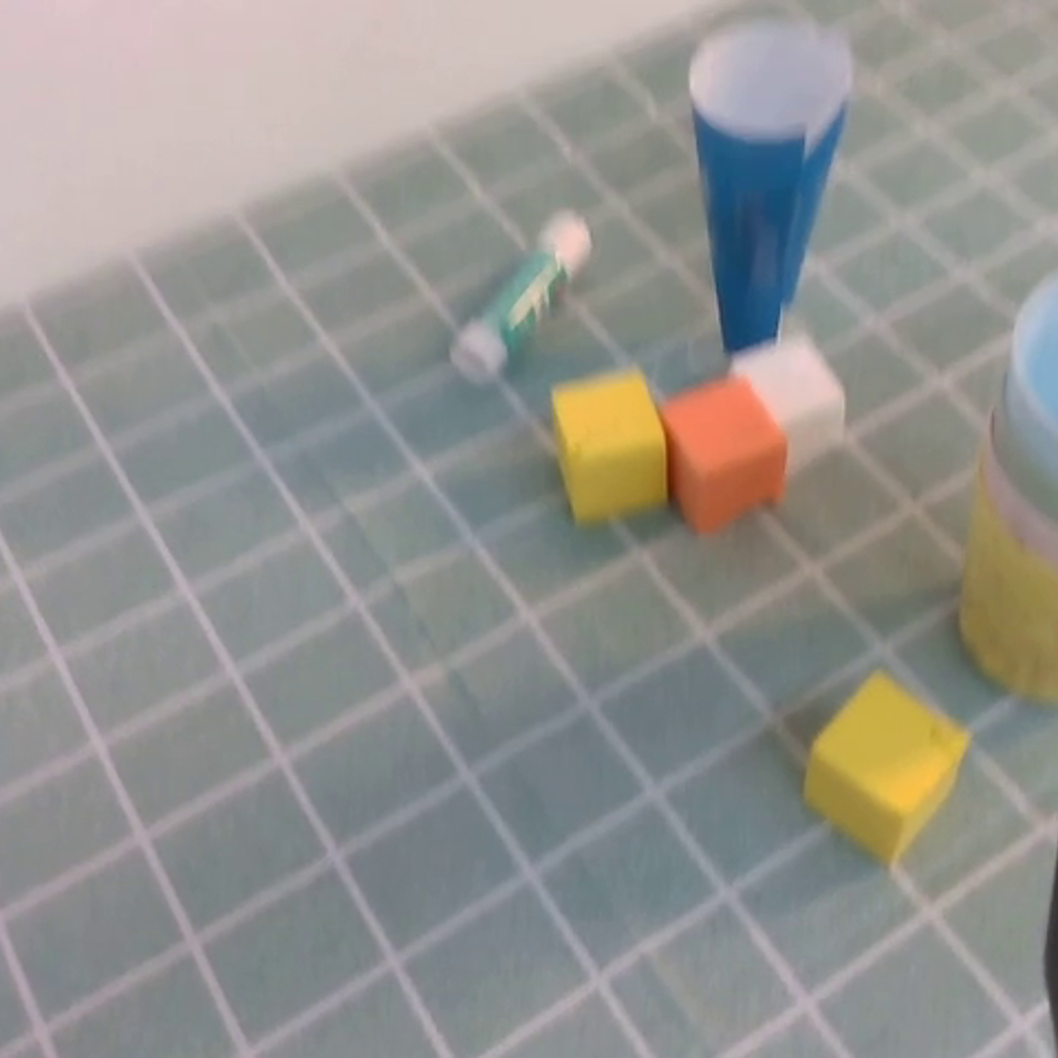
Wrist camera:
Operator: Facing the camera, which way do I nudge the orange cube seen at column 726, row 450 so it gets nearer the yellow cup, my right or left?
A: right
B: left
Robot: B
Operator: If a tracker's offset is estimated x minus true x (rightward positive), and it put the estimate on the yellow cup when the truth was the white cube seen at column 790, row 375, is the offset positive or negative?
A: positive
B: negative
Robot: A
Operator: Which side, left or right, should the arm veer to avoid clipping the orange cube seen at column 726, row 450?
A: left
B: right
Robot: A
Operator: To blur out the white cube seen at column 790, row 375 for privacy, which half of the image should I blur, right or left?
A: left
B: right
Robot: B
